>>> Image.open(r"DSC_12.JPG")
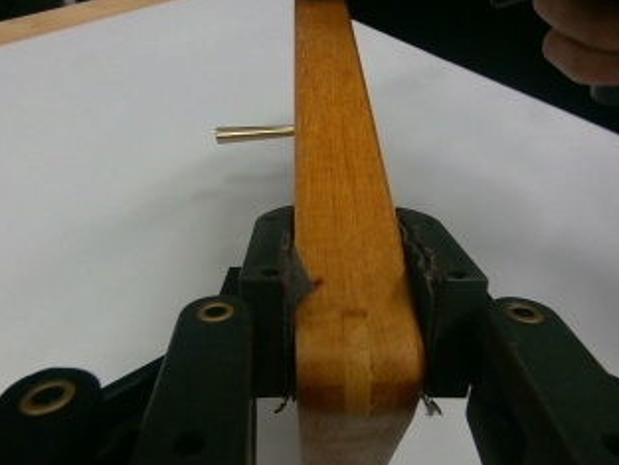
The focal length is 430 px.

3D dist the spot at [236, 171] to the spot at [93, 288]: 11 centimeters
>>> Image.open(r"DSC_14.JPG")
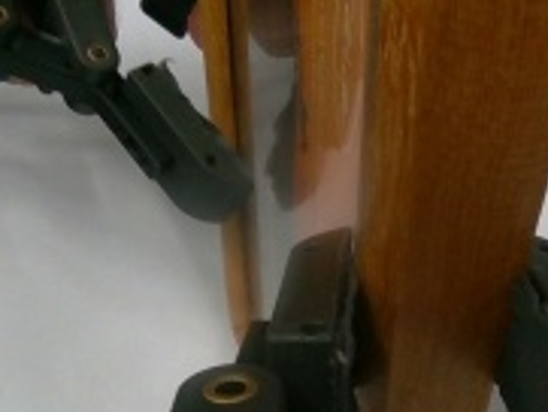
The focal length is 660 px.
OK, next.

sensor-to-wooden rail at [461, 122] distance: 7 centimeters
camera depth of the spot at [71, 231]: 29 centimeters
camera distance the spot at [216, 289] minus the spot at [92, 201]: -4 centimeters
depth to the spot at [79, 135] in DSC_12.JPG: 28 centimeters
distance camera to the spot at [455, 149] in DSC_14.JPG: 7 centimeters
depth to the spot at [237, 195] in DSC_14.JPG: 17 centimeters
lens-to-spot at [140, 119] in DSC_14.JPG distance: 17 centimeters
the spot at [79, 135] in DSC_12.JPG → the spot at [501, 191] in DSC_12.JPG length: 29 centimeters
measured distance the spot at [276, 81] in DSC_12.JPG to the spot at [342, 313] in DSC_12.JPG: 31 centimeters
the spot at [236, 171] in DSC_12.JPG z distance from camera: 28 centimeters
